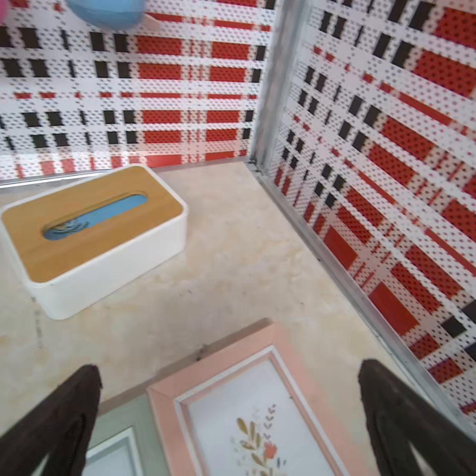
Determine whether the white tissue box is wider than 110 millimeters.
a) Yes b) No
a
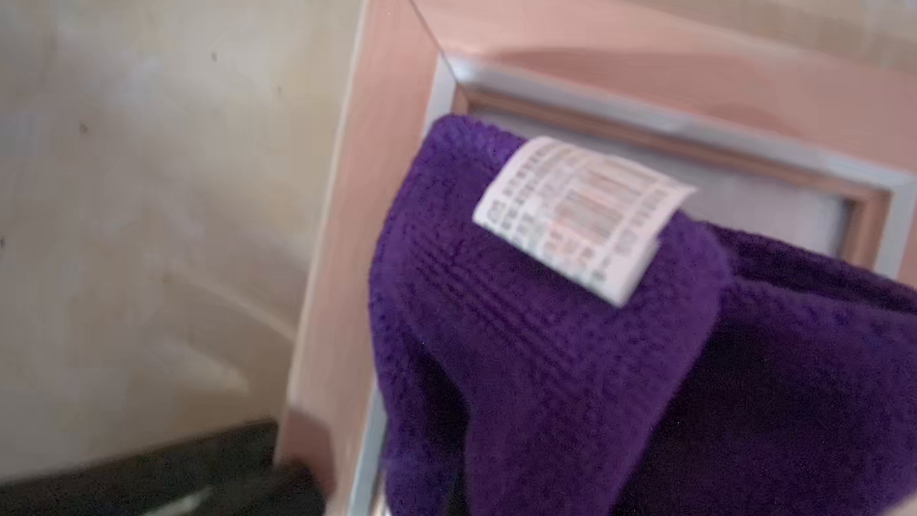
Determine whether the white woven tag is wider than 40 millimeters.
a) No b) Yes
a
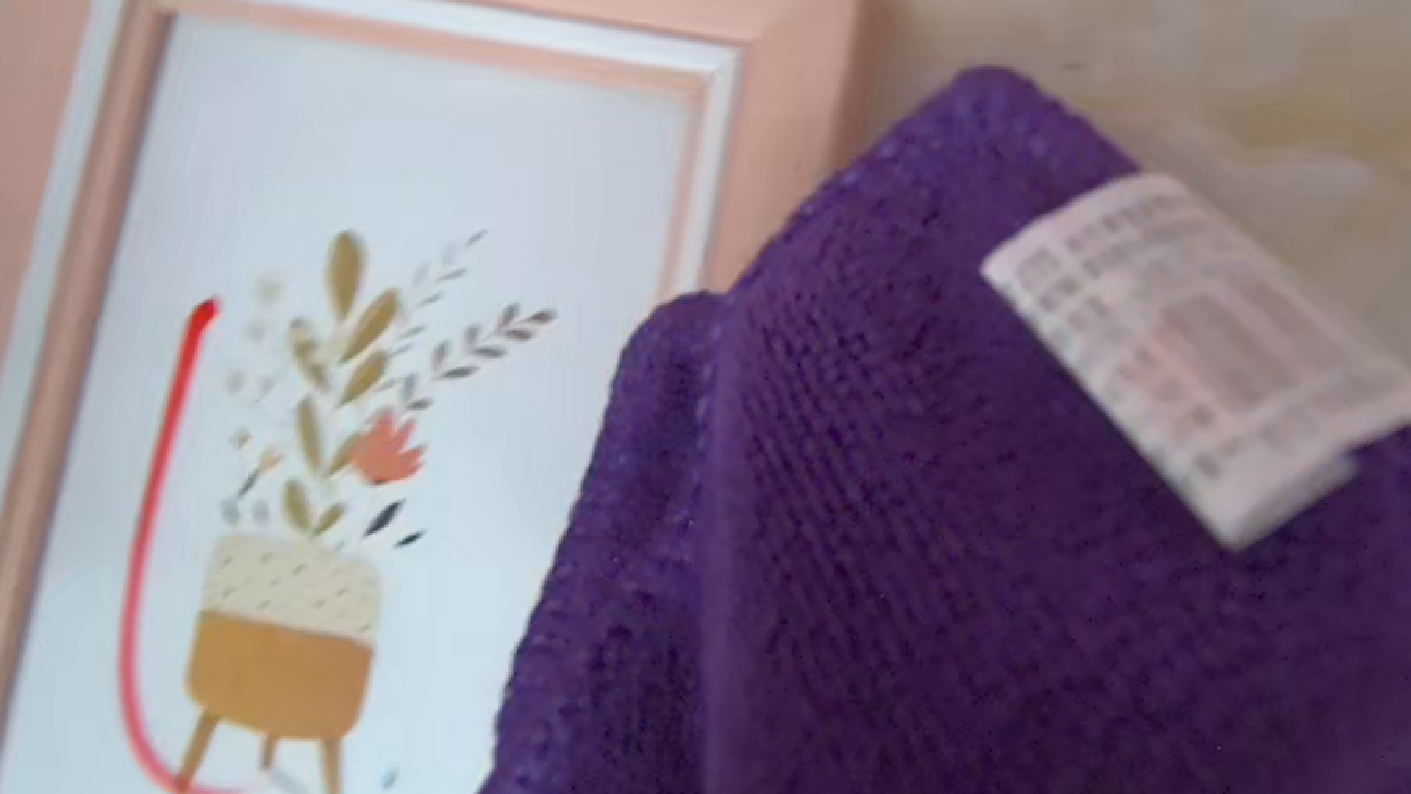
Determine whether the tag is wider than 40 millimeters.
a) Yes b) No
b
